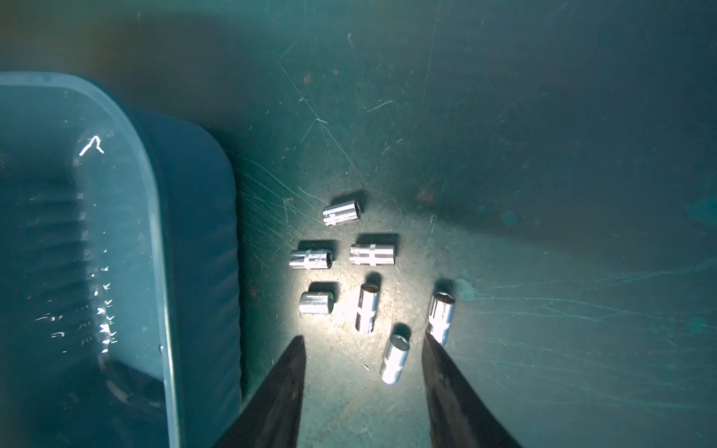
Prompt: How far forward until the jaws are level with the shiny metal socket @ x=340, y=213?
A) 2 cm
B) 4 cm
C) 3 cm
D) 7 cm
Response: D) 7 cm

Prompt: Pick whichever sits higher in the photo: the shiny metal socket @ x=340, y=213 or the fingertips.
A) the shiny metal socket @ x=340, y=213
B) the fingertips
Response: A) the shiny metal socket @ x=340, y=213

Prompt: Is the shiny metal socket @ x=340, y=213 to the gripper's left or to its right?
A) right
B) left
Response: B) left

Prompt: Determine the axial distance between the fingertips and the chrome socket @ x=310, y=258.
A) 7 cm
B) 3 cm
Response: A) 7 cm

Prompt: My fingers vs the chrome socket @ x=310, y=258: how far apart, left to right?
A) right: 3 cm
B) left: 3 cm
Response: B) left: 3 cm

